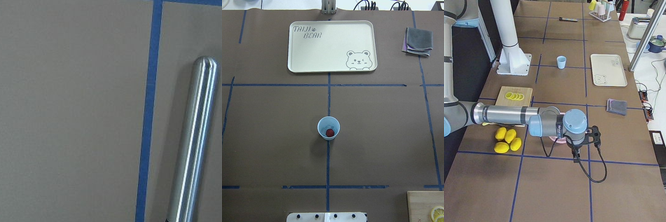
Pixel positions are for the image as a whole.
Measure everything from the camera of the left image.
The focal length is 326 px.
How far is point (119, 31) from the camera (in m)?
0.339
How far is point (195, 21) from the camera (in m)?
0.341
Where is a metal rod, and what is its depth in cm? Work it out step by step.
Position in the image: (192, 133)
Edges: (180, 144), (205, 149)
Size in the image = sqrt((205 - 180)^2 + (149 - 144)^2) = 25 px
Actual size ≈ 2.5 cm
Depth = focal length * actual size / size in the image = 326 * 2.5 / 25 = 32.6 cm
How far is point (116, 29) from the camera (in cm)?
33.9
